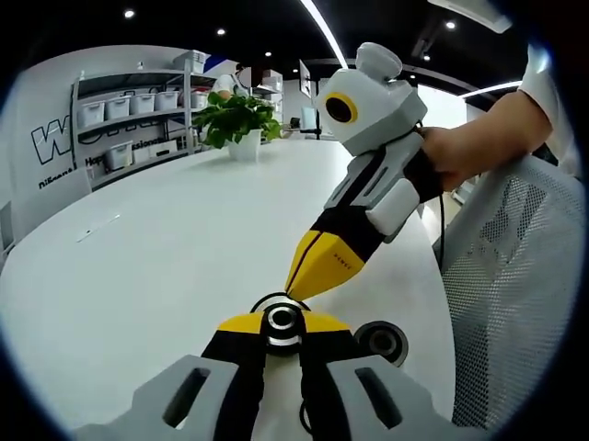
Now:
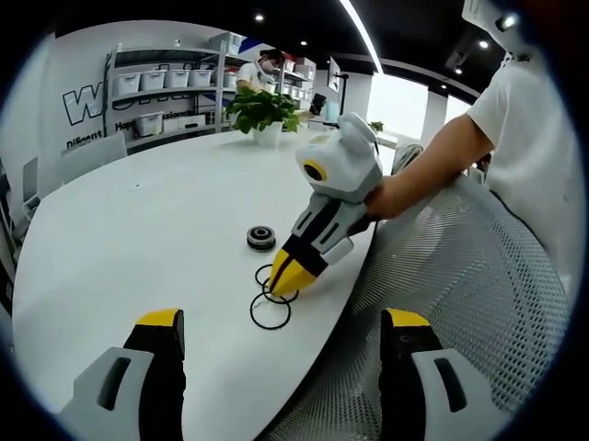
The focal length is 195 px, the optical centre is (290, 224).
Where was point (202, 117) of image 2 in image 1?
[174, 142]
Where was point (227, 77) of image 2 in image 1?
[195, 97]
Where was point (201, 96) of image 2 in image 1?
[170, 121]
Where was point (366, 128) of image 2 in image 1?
moved
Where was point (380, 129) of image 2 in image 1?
hidden
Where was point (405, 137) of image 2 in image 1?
hidden
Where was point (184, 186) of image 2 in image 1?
[142, 227]
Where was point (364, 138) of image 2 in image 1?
moved
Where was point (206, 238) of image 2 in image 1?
[176, 332]
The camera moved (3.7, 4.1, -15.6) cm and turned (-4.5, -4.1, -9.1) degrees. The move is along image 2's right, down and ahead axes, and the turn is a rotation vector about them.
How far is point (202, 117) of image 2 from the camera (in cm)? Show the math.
In image 1: (174, 142)
Lens distortion: too large to triangulate
Depth by eye: about 224.6 cm
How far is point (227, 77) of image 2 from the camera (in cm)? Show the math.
In image 1: (195, 97)
Lens distortion: too large to triangulate
Depth by eye: about 208.3 cm
